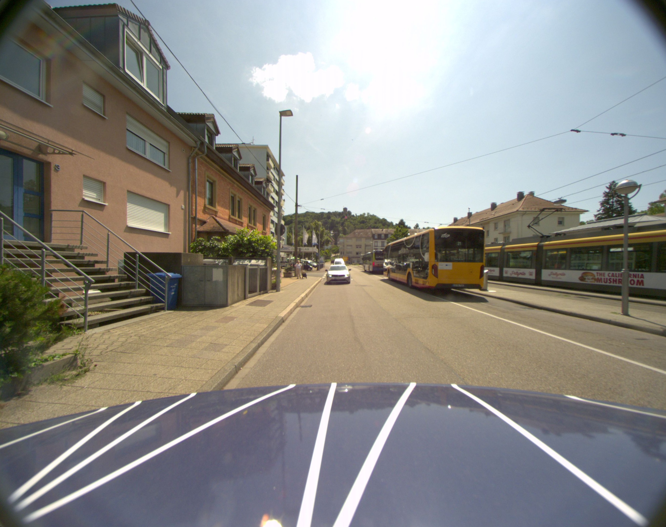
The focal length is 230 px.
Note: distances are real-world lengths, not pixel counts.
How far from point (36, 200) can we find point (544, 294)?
2056 centimetres

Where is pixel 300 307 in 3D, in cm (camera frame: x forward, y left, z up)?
(930, 136, -164)

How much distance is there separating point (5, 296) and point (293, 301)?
7696mm

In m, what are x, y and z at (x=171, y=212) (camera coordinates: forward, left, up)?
(10.59, 7.38, 2.41)

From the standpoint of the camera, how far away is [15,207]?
18.4 ft

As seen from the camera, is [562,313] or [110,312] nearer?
[110,312]

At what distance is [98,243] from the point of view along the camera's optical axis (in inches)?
291

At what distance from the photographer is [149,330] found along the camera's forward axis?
4.98 meters

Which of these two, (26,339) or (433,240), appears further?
(433,240)

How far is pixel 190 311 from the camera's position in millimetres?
6986

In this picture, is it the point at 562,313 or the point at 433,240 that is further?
the point at 433,240

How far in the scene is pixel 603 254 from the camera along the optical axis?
11.4 metres

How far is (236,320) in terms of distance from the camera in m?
6.09

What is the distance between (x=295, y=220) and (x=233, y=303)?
16.5 m

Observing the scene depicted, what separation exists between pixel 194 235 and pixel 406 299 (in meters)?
11.0

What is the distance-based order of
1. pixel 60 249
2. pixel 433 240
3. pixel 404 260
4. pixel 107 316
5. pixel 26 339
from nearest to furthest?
pixel 26 339 → pixel 107 316 → pixel 60 249 → pixel 433 240 → pixel 404 260

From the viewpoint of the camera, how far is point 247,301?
8814 millimetres

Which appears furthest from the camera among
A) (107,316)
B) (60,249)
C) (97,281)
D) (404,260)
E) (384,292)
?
(404,260)

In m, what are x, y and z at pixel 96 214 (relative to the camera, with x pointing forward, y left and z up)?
(7.34, 7.46, 1.62)

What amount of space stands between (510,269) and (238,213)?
70.1ft

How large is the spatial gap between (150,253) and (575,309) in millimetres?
15945

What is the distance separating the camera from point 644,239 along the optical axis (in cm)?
1006

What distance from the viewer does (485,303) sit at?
9.83 meters
